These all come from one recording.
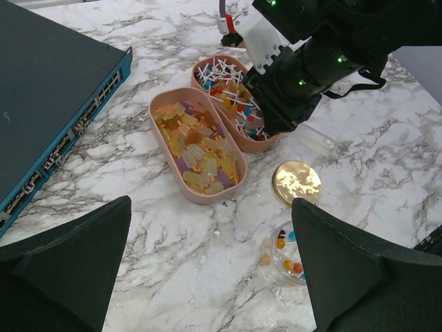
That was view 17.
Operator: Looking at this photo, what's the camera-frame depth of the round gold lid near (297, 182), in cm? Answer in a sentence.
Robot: I'd say 44.8 centimetres.
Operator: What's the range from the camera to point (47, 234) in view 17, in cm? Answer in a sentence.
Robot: It's about 9.2 centimetres away.
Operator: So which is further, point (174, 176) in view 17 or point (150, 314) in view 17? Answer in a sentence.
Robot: Point (174, 176) in view 17 is the farther one.
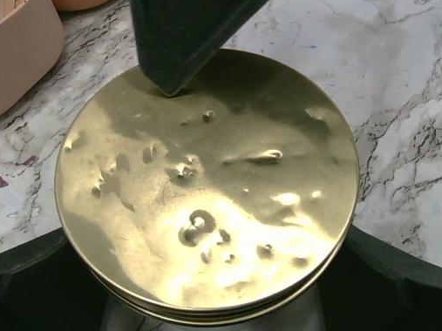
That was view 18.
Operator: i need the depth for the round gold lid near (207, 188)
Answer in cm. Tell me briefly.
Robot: 8.7 centimetres from the camera.
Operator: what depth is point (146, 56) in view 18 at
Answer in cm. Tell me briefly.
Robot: Depth: 9.4 centimetres.
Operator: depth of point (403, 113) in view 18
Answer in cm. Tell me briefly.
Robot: Estimated at 18.0 centimetres.
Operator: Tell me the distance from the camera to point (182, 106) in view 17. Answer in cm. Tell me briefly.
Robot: Maybe 44.9 centimetres.
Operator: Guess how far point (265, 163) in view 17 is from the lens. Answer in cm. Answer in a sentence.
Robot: It's 46.2 centimetres away.
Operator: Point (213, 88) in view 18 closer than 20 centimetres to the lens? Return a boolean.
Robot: true
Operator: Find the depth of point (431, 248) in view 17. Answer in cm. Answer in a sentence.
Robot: I'd say 45.7 centimetres.
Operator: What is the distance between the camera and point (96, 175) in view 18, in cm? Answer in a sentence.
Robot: Its depth is about 9.0 centimetres.
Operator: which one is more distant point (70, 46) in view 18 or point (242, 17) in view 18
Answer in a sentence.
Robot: The more distant is point (70, 46) in view 18.
